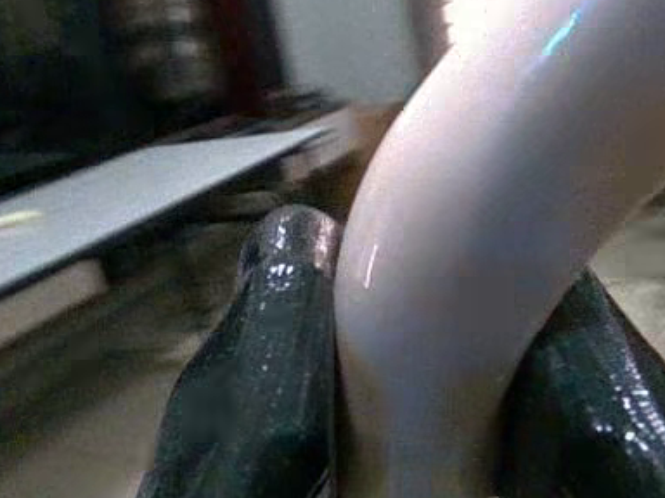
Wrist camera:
Operator: Tell me the distance from the viewpoint to the spot at (539, 291). Answer in mm. Number only.
Robot: 61
Operator: the depth at the spot at (506, 360), in mm? Number only.
Robot: 65
Operator: What distance is the spot at (335, 360) from the camera at, in mm? Number only.
Robot: 70
Operator: Quick one: depth of the spot at (477, 459), in mm? Number only.
Robot: 72
